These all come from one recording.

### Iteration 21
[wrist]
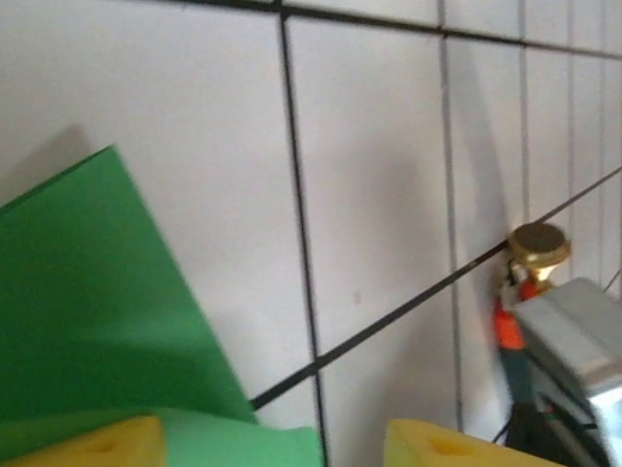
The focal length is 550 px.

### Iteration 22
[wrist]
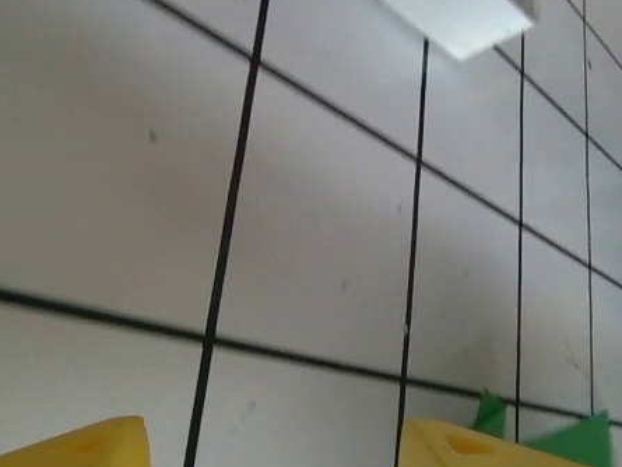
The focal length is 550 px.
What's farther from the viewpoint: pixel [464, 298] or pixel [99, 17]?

pixel [464, 298]

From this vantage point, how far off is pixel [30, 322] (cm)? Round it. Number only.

13

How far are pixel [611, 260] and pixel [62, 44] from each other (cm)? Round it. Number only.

41

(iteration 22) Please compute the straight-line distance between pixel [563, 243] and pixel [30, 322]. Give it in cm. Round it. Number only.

33

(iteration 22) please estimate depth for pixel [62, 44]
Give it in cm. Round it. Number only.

15

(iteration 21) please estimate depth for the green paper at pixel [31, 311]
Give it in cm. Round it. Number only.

9

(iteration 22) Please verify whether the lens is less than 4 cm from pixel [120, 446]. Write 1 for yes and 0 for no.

0

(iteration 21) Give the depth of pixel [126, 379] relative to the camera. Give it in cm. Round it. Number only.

11

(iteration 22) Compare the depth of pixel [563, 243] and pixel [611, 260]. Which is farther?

pixel [611, 260]

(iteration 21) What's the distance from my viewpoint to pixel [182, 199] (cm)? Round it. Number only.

12

